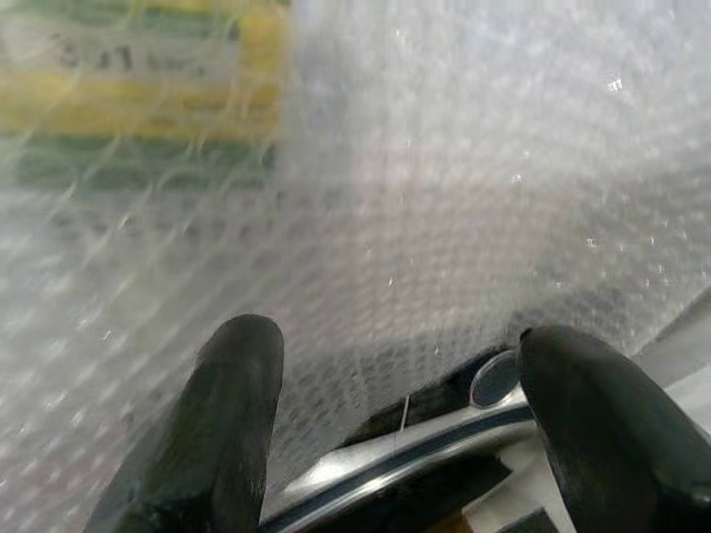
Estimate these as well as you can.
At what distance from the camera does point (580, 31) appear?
10.8 centimeters.
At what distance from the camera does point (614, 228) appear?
17.8 centimeters.
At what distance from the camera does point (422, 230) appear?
13.7 centimeters.
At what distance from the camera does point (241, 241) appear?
10.4 centimeters.
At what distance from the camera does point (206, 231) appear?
9.7 centimeters.
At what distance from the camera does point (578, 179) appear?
15.4 centimeters.
